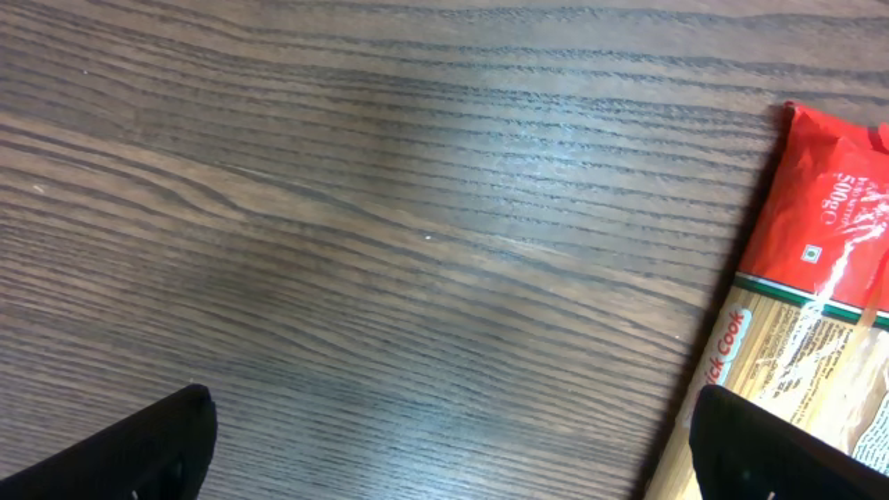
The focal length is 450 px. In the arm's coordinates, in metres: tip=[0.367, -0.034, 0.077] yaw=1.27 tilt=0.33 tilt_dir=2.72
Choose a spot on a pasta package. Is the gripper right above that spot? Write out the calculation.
Pasta package: pixel (798, 346)
Going straight down, the gripper lands at: (435, 308)
Error right in the picture: about 0.135 m
Error up in the picture: about -0.009 m
Picture right, in the arm's axes = (cos(yaw), sin(yaw)) = (cos(1.27), sin(1.27)) = (0.296, 0.955)
Picture up, in the arm's axes = (-sin(yaw), cos(yaw)) = (-0.955, 0.296)
Move = error right * picture right + error up * picture up = 0.135 * (0.296, 0.955) + (-0.009) * (-0.955, 0.296) = (0.049, 0.126) m
Target = tip + move = (0.367, -0.034) + (0.049, 0.126) = (0.416, 0.092) m
Distance to move = sqrt(0.049^2 + 0.126^2) = 0.135 m
Lined up (within 0.02 m)? 0.135 >= 0.02, so no
